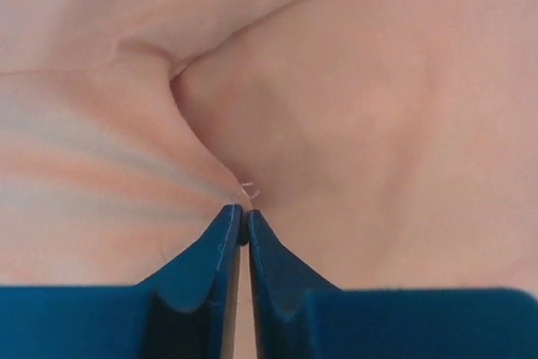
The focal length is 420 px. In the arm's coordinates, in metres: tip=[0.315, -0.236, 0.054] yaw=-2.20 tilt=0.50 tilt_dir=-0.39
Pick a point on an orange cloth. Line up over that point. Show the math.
Orange cloth: pixel (392, 119)
Where the gripper would land: (243, 209)
Offset right in the image ≈ 0.056 m
Offset up in the image ≈ 0.027 m
Image right, in the arm's axes = (cos(yaw), sin(yaw)) = (cos(-2.20), sin(-2.20)) = (-0.589, -0.808)
Image up, in the arm's axes = (-sin(yaw), cos(yaw)) = (0.808, -0.589)
Move = offset right * image right + offset up * image up = 0.056 * (-0.589, -0.808) + 0.027 * (0.808, -0.589) = (-0.011, -0.061) m
New position = tip + move = (0.315, -0.236) + (-0.011, -0.061) = (0.304, -0.297) m
Length of the move = sqrt((-0.011)^2 + (-0.061)^2) = 0.062 m
Lined up already (within 0.02 m)? 0.062 >= 0.02, so no
